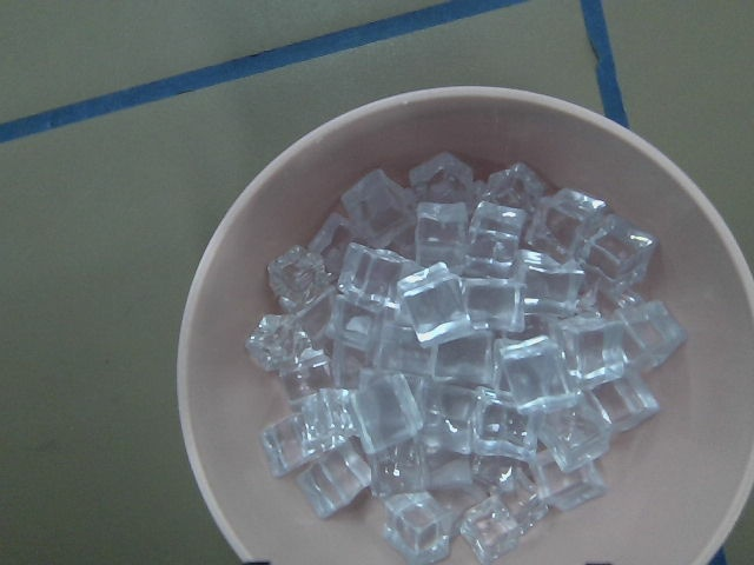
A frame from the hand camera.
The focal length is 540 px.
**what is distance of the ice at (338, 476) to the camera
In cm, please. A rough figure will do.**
24cm.

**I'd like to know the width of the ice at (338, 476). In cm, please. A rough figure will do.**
3cm.

